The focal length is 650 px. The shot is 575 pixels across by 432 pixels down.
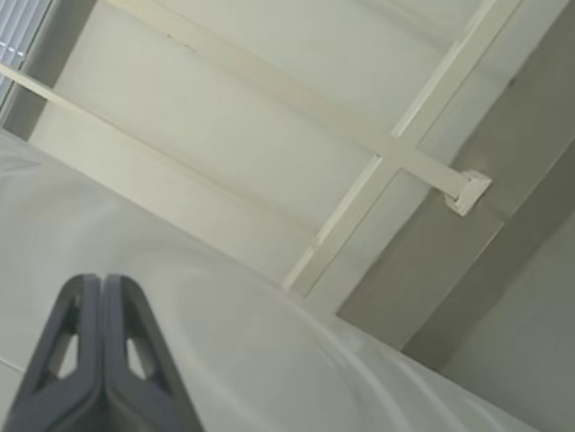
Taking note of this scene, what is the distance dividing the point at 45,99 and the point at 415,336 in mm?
746

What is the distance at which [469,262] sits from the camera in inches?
47.43

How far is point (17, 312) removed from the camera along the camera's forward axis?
0.370 m

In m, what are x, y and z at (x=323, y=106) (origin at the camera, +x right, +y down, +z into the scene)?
(0.055, -0.179, 1.121)

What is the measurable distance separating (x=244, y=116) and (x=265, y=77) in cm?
8.5

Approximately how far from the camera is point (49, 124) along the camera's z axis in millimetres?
1093

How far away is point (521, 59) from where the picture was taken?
3.978 feet

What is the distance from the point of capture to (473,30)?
44.42 inches

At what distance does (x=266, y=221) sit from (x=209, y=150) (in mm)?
166

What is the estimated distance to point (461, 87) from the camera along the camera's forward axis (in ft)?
3.942

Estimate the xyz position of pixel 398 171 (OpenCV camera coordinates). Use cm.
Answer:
(17.4, -7.4, 117.8)

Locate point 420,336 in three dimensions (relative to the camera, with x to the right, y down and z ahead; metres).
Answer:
(0.210, 0.199, 1.210)

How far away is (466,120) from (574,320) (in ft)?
1.195

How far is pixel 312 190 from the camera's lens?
1.202 metres

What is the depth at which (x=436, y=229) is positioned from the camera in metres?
1.232

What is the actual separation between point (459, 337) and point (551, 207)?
23.8cm

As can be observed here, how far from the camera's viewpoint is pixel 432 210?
48.51 inches
